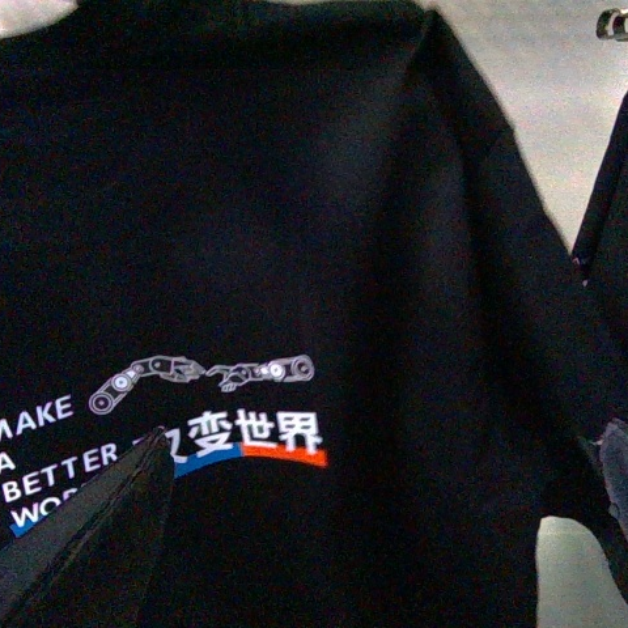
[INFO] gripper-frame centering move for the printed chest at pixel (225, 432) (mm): left: 73, then down: 149
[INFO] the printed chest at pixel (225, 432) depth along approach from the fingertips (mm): 166
